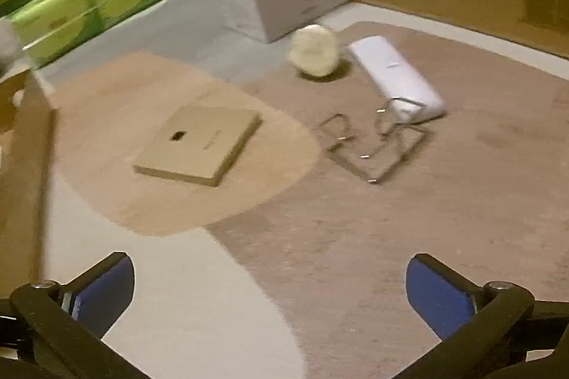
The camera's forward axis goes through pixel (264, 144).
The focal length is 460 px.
Prompt: What is the 3D position of the pale stone relative to the camera, given as x, y, z in mm with axes x right, y up, z forward?
Response: [42, 91, 430]

